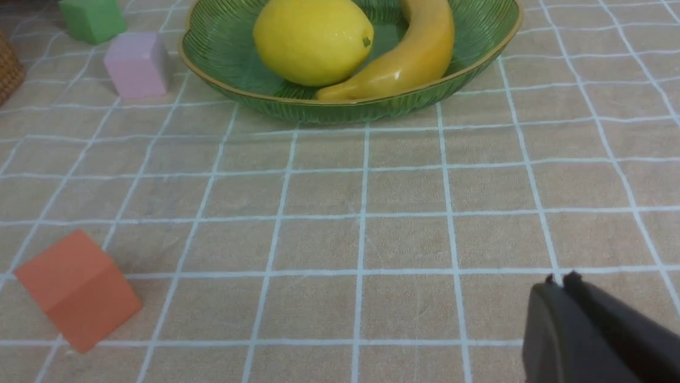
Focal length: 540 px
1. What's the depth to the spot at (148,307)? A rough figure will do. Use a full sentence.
The spot at (148,307) appears at a camera distance of 274 mm.
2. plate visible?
yes
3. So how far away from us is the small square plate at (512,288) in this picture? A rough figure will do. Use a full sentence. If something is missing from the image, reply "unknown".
unknown
